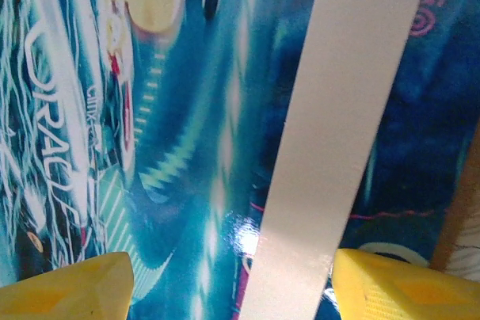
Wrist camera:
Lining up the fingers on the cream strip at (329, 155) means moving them 2.7 cm right and 3.3 cm up.
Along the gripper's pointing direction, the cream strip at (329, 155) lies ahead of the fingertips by 0.8 cm.
